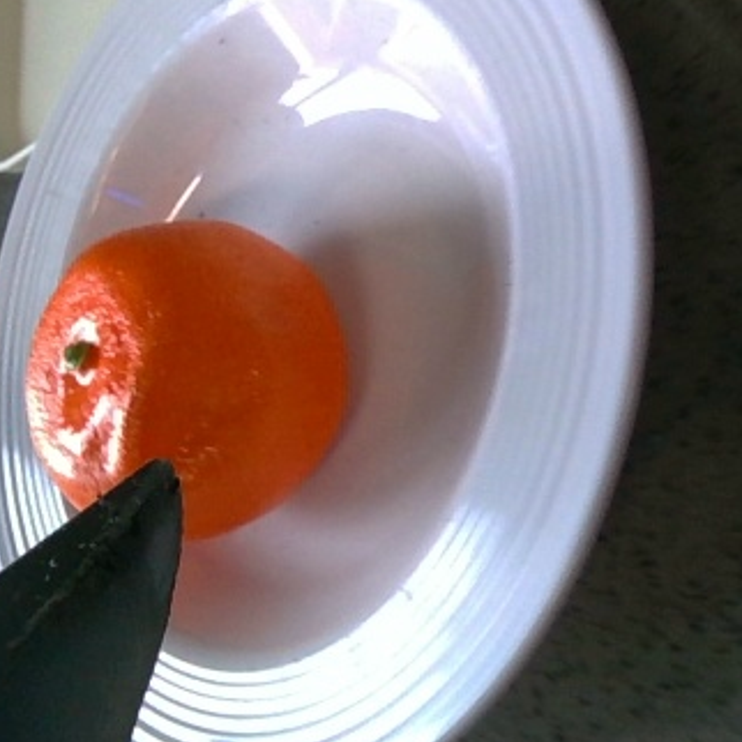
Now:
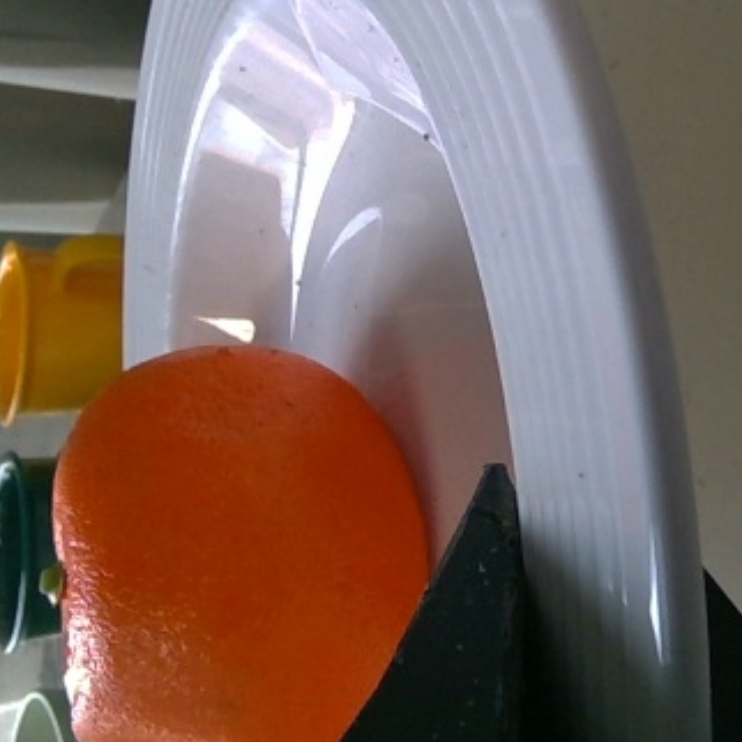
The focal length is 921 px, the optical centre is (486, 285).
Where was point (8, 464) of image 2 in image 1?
out of view
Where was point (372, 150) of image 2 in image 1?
out of view
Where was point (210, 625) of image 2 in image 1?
out of view
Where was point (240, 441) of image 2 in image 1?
out of view
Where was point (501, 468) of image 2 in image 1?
on the gripper
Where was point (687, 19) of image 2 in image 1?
out of view
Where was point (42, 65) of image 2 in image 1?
out of view
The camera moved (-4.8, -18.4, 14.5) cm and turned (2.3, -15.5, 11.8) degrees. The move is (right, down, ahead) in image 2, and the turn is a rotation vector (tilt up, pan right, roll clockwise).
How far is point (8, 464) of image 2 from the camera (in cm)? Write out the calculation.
Match in image 1: out of view, so can't triangulate
Estimated depth ≈ 35.7 cm
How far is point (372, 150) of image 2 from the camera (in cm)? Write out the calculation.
Match in image 1: out of view, so can't triangulate
Estimated depth ≈ 16.4 cm
